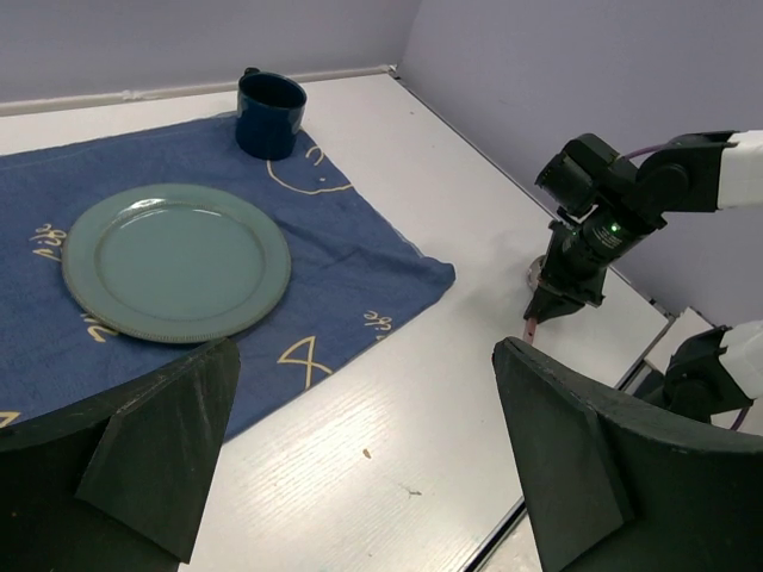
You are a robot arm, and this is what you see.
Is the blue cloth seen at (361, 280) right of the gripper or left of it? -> Left
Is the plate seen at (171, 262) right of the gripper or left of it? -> Left
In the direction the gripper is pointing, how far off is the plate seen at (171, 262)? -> About 24.9 cm
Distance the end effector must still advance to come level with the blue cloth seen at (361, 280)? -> About 28.5 cm
